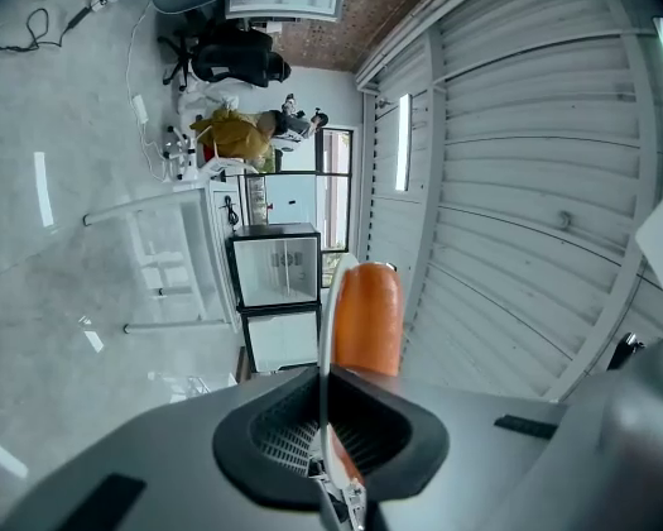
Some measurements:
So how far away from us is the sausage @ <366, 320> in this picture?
Along the camera's viewing axis, the sausage @ <366, 320> is 0.12 m out.

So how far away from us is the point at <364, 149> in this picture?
Along the camera's viewing axis, the point at <364, 149> is 3.31 m out.

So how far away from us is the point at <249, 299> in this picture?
Along the camera's viewing axis, the point at <249, 299> is 1.00 m out.

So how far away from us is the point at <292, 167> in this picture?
Along the camera's viewing axis, the point at <292, 167> is 3.41 m out.

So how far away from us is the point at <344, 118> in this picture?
Along the camera's viewing axis, the point at <344, 118> is 3.09 m out.

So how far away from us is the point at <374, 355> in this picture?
Along the camera's viewing axis, the point at <374, 355> is 0.11 m out.

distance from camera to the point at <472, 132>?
From where the picture was taken, the point at <472, 132> is about 1.43 m away.

